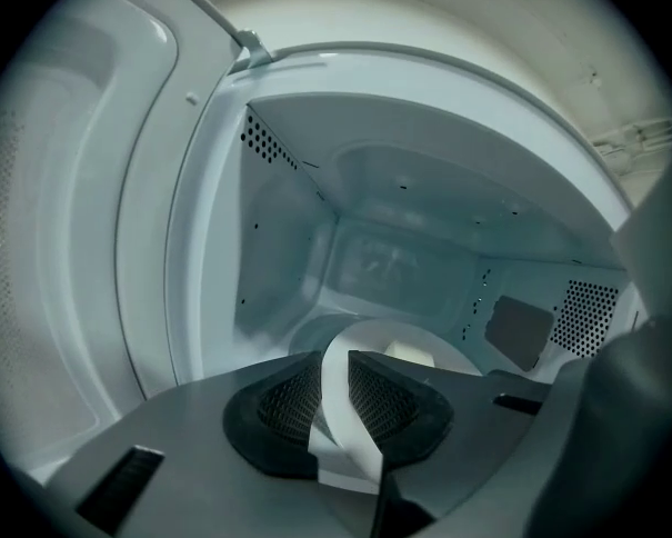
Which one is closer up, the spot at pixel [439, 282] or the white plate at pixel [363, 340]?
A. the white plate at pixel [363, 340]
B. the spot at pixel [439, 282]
A.
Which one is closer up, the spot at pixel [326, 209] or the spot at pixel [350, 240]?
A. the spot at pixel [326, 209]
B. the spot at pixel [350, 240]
A.
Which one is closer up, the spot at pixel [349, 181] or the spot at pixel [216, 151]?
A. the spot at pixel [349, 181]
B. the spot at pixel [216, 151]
B.
